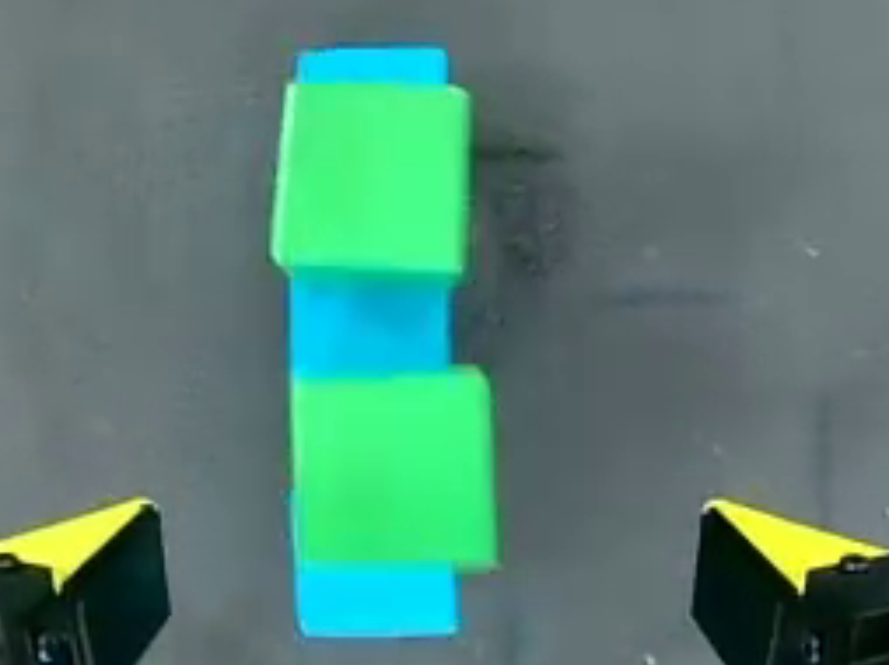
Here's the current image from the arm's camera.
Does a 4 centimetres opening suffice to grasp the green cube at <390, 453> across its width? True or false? true
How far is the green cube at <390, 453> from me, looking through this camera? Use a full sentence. Measured from the camera, the green cube at <390, 453> is 10.6 centimetres away.
